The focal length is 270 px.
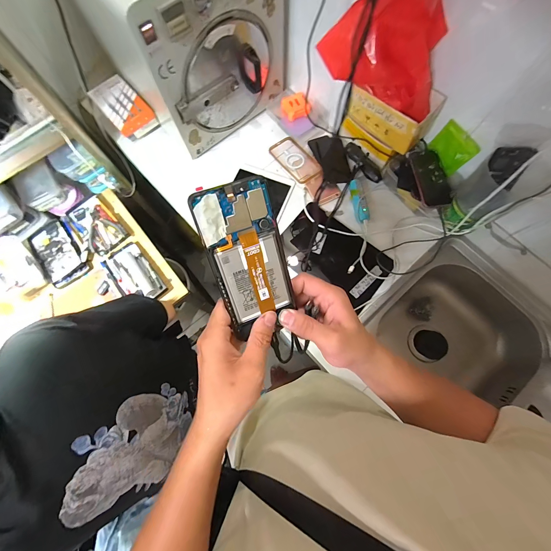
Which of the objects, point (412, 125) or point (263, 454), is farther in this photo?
point (412, 125)

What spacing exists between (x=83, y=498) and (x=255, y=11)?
93.4cm

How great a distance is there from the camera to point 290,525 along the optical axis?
0.834 feet

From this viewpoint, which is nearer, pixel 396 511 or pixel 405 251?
pixel 396 511

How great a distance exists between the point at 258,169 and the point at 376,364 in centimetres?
62.6

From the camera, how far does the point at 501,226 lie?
2.247 ft

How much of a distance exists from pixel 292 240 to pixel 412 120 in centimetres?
36.5

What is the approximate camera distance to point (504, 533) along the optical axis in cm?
17.6

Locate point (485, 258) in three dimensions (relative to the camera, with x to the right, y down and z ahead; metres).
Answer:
(0.526, -0.042, 0.679)

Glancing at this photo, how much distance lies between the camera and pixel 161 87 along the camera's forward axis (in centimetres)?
55.3

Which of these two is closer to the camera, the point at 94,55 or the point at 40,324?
the point at 40,324

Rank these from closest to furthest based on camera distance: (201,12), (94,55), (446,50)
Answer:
(201,12) < (446,50) < (94,55)

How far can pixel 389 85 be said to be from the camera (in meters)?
0.559

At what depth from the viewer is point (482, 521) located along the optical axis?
185 mm

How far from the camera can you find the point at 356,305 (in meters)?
0.662

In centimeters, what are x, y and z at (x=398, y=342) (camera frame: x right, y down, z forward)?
(36.0, 19.7, 79.4)

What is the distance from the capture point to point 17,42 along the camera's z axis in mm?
624

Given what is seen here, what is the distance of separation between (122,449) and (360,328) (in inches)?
18.51

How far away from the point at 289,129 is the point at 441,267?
57.5 centimetres

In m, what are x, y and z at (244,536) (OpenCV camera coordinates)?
(-0.032, 0.262, 0.272)

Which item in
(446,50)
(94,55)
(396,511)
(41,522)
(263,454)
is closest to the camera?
(396,511)

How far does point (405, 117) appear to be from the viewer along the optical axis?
0.572 metres

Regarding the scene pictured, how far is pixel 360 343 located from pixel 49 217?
3.497ft
